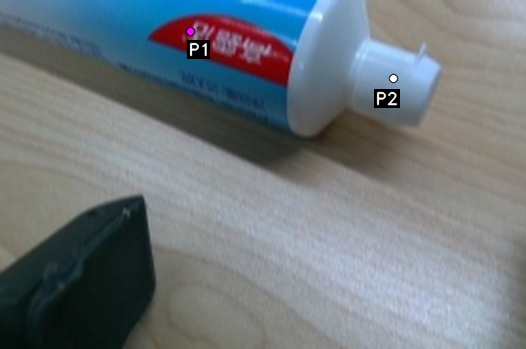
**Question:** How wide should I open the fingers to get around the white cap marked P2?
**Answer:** 0.019 m

